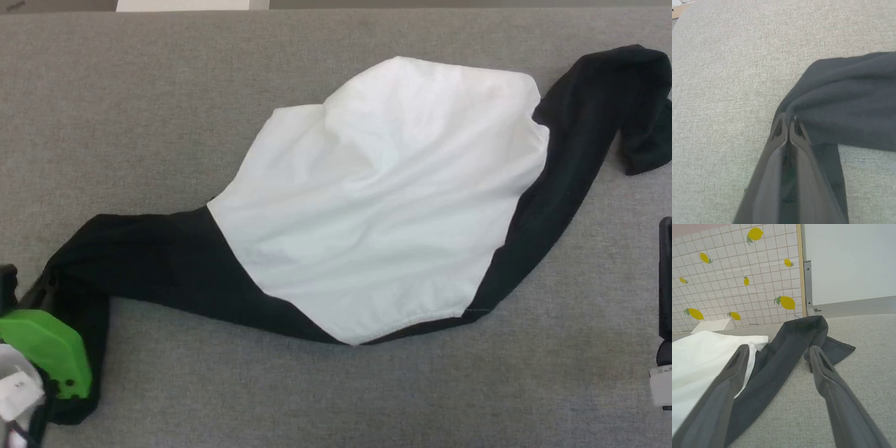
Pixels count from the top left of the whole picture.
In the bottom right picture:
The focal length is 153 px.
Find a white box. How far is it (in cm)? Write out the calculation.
Pixel: (712, 326)
Edge pixels: (694, 327), (732, 323)
Size in the image = sqrt((732 - 694)**2 + (327 - 323)**2) = 38 px
True size ~ 24.2 cm
Depth = focal length * true size / size in the image = 153 * 24.2 / 38 = 97.4 cm
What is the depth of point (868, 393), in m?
0.217
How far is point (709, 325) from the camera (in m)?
0.945
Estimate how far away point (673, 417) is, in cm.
21.4
